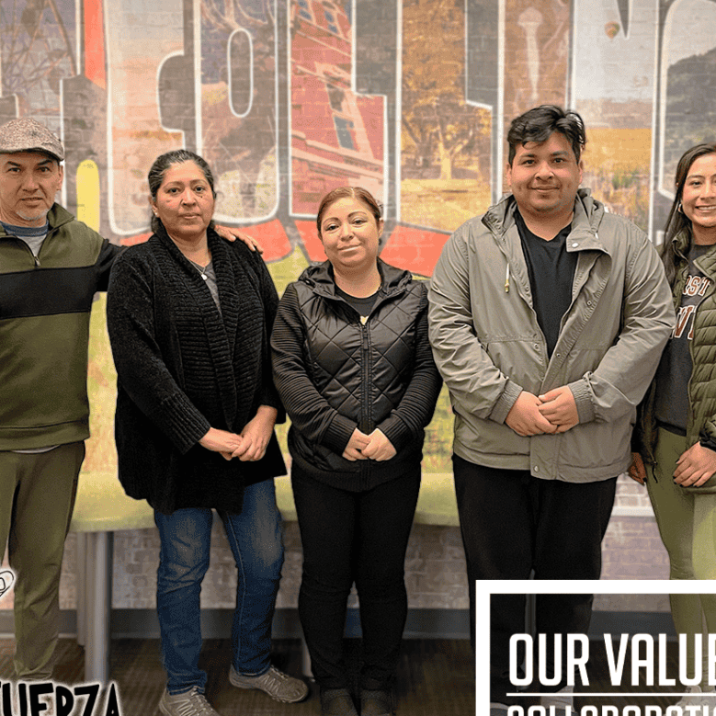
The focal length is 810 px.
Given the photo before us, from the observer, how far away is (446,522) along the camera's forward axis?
9.61 ft

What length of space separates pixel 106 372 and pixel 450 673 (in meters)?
1.82

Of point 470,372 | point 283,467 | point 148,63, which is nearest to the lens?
point 470,372

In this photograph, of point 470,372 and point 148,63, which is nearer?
point 470,372

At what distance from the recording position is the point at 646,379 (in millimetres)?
2282

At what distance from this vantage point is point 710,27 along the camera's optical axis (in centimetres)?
324

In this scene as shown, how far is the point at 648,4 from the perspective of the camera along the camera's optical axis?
3238mm

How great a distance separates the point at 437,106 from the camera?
326 centimetres

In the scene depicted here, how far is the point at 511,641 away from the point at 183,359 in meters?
1.28

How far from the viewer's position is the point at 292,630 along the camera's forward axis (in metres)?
3.33

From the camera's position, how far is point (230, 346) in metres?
2.48

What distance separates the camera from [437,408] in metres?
3.44

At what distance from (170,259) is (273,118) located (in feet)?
3.50

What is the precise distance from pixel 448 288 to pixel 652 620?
1.90 meters

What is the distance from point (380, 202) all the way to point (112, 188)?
109cm

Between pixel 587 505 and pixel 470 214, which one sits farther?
pixel 470 214

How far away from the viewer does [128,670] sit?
3030mm

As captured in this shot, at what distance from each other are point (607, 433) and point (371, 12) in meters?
1.95

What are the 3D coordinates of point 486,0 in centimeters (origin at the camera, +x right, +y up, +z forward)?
(50, 141, 323)

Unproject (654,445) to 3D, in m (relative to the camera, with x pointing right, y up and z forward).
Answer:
(0.88, -0.26, 2.41)

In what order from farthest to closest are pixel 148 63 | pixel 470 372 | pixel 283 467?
pixel 148 63
pixel 283 467
pixel 470 372

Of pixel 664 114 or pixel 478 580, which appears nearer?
pixel 478 580

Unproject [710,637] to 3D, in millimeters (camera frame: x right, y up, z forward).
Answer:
(1011, -804, 2337)
